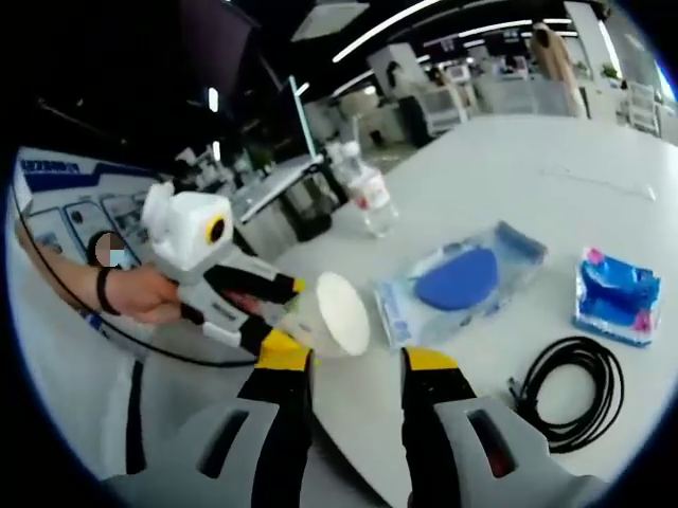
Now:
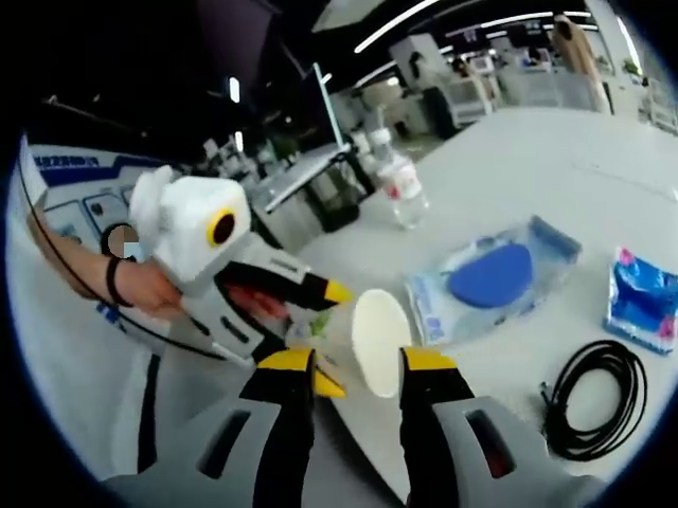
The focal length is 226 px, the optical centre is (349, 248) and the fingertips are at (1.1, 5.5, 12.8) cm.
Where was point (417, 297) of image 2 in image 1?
[385, 302]
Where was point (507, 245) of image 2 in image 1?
[474, 249]
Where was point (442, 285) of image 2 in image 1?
[409, 290]
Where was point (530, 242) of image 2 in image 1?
[495, 246]
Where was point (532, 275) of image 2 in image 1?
[497, 277]
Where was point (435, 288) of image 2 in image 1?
[403, 293]
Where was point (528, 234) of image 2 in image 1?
[494, 239]
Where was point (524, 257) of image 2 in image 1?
[490, 261]
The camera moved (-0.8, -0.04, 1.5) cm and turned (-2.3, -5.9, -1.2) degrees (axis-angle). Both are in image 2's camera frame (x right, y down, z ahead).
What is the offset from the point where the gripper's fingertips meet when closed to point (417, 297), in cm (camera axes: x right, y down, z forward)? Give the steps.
Same point in image 1: (385, 302)
Lens distortion: small
Without the rotation = (385, 302) rotated by (2.3, 5.9, 1.2) degrees = (408, 295)
Parallax in x = 408 - 417 = -9 px, too small to triangulate
Estimated depth: about 23.7 cm
Right of the camera: about 7.5 cm
Down from the camera: about 5.4 cm
From the fingertips = (right, down, depth) - fingertips = (7.5, 5.4, 23.7) - (1.1, 5.5, 12.8) = (6.4, -0.1, 10.9) cm
Between the fingers? no
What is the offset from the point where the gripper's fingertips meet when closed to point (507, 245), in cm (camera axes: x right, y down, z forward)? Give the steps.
Same point in image 1: (474, 249)
Lens distortion: too large to triangulate
Estimated depth: about 23.2 cm
Right of the camera: about 19.8 cm
Down from the camera: about -0.5 cm
From the fingertips = (right, down, depth) - fingertips = (19.8, -0.5, 23.2) - (1.1, 5.5, 12.8) = (18.7, -6.0, 10.4) cm
Between the fingers? no
